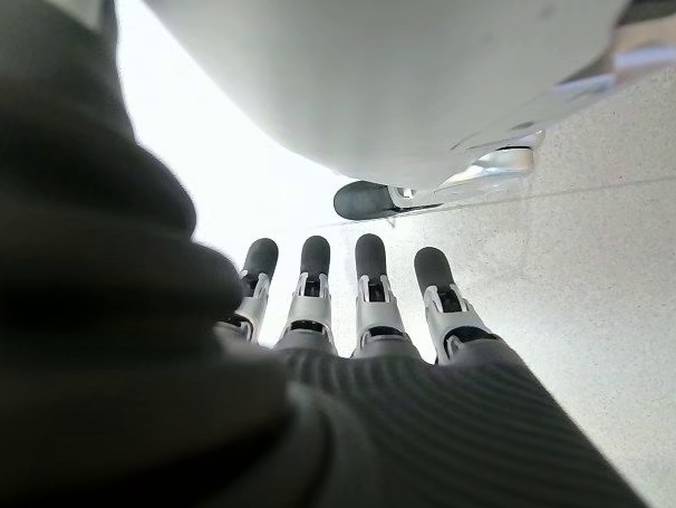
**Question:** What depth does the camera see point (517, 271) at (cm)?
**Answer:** 58.6 centimeters

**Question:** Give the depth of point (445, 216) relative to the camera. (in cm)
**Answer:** 57.5 centimeters

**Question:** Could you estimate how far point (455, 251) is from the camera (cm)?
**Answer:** 58.0 centimeters

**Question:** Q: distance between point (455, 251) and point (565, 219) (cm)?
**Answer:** 18.1 centimeters

